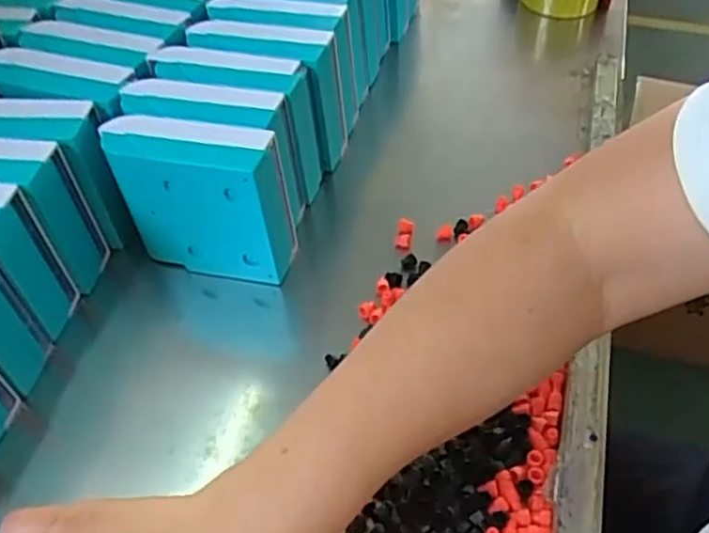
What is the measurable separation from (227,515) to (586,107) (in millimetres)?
505

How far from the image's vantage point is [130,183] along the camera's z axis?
1.598 ft

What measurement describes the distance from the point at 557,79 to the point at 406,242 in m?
0.25

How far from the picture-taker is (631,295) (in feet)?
1.00

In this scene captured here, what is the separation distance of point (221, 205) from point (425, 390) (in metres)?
0.23

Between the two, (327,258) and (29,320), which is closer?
(29,320)

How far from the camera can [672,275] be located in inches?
11.42

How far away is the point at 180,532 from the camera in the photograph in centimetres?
28.7

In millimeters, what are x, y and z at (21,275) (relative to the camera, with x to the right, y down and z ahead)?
(-207, 8, 456)

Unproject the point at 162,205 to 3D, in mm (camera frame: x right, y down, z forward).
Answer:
(-128, -40, 490)

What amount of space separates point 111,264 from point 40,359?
100 millimetres

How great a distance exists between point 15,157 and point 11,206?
0.04 m

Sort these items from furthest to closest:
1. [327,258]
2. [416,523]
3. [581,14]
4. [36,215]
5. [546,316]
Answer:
[581,14] > [327,258] > [36,215] > [416,523] > [546,316]

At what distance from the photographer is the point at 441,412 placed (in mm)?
299

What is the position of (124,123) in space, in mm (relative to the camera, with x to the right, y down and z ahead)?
(-151, -93, 486)

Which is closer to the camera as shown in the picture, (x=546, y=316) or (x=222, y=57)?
(x=546, y=316)

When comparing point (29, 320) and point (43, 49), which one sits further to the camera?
point (43, 49)

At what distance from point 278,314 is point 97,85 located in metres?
0.21

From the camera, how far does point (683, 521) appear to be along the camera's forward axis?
41.4 cm

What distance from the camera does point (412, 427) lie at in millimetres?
294

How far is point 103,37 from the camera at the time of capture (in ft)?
1.88

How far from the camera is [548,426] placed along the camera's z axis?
407 mm

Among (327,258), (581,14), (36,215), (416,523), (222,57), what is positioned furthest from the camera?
(581,14)
